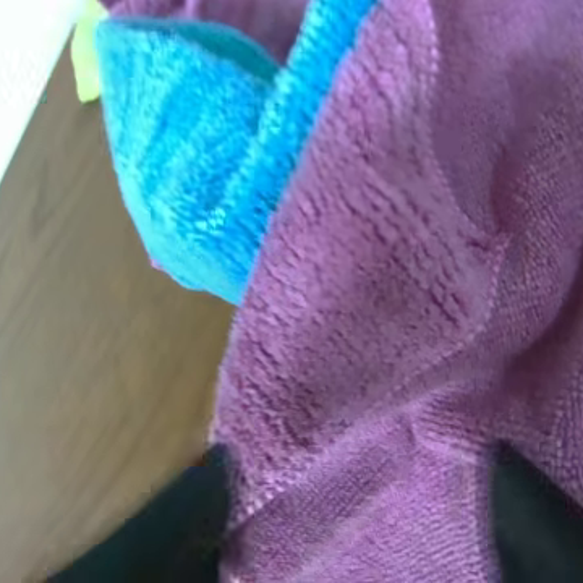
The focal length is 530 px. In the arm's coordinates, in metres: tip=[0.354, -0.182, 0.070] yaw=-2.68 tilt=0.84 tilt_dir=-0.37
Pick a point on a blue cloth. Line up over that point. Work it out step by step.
Blue cloth: pixel (204, 138)
Going straight down, the gripper lands at: (461, 453)
Error right in the image ~ -0.048 m
Error up in the image ~ 0.080 m
Image right, in the arm's axes = (cos(yaw), sin(yaw)) = (cos(-2.68), sin(-2.68)) = (-0.895, -0.445)
Image up, in the arm's axes = (-sin(yaw), cos(yaw)) = (0.445, -0.895)
Move = error right * image right + error up * image up = -0.048 * (-0.895, -0.445) + 0.080 * (0.445, -0.895) = (0.079, -0.050) m
Target = tip + move = (0.354, -0.182) + (0.079, -0.050) = (0.433, -0.232) m
Length of the move = sqrt(0.079**2 + (-0.050)**2) = 0.093 m
Lined up before the move (within 0.02 m)? 0.093 >= 0.02, so no
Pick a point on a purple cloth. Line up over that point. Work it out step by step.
Purple cloth: pixel (570, 243)
Going straight down, the gripper lands at: (461, 453)
Error right in the image ~ 0.030 m
Error up in the image ~ 0.047 m
Image right, in the arm's axes = (cos(yaw), sin(yaw)) = (cos(-2.68), sin(-2.68)) = (-0.895, -0.445)
Image up, in the arm's axes = (-sin(yaw), cos(yaw)) = (0.445, -0.895)
Move = error right * image right + error up * image up = 0.030 * (-0.895, -0.445) + 0.047 * (0.445, -0.895) = (-0.006, -0.055) m
Target = tip + move = (0.354, -0.182) + (-0.006, -0.055) = (0.348, -0.237) m
Length of the move = sqrt((-0.006)**2 + (-0.055)**2) = 0.055 m
Lined up before the move (within 0.02 m)? 0.055 >= 0.02, so no
